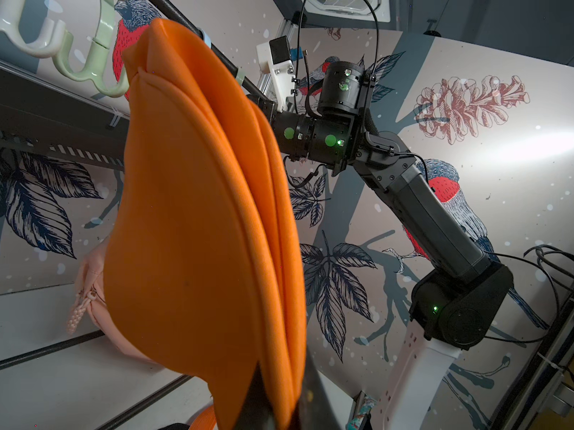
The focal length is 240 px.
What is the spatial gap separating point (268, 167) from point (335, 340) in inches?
31.63

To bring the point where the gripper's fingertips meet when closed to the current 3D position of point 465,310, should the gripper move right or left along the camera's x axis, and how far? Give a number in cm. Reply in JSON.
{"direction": "right", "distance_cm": 24.5}

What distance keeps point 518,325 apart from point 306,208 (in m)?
0.597

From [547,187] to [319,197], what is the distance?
1.781ft

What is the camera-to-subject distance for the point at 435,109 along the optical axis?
2.119 ft

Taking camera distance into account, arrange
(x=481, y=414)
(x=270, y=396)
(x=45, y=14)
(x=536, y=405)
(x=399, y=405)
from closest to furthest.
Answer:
(x=270, y=396) → (x=399, y=405) → (x=45, y=14) → (x=536, y=405) → (x=481, y=414)

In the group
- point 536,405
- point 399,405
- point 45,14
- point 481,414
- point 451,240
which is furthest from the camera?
point 481,414

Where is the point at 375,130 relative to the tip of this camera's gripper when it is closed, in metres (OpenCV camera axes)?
(0.124, -0.159, 0.240)

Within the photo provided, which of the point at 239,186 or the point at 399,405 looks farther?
the point at 399,405

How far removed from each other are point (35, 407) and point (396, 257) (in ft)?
2.552

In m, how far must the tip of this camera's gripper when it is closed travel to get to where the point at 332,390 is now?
0.724

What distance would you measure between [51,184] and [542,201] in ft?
3.701

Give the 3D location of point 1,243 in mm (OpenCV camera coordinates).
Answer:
(-600, 55, 497)

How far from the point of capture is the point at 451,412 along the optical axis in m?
0.643

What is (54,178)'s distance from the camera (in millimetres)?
531

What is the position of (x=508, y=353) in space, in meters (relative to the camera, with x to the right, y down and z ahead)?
(0.533, 0.311, 0.598)

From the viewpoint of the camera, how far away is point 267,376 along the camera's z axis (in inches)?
2.42

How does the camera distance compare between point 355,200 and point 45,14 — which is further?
point 355,200

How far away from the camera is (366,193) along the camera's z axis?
0.717 metres

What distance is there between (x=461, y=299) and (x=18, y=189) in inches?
32.38

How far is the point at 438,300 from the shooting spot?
14.23 inches

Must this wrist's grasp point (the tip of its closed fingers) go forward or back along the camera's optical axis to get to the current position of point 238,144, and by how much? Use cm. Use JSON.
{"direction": "back", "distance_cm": 2.3}

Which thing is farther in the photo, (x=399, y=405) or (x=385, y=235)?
(x=385, y=235)

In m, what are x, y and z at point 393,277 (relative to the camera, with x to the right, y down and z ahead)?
(0.298, 0.164, 0.691)

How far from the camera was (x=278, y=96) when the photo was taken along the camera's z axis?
13.83 inches

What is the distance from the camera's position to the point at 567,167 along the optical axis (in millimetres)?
557

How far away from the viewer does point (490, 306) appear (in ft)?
1.102
